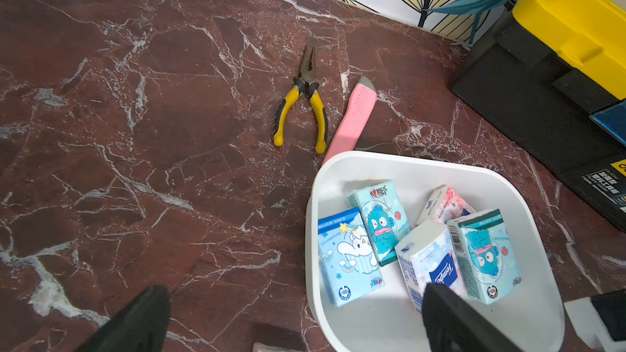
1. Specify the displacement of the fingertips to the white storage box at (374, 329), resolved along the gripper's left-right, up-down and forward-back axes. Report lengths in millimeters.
right 75, down 177 and forward 91
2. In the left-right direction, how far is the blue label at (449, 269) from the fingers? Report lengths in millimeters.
right 149
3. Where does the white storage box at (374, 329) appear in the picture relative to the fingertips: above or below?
below
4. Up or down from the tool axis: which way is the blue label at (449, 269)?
down
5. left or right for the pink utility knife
right
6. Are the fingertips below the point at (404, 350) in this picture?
no
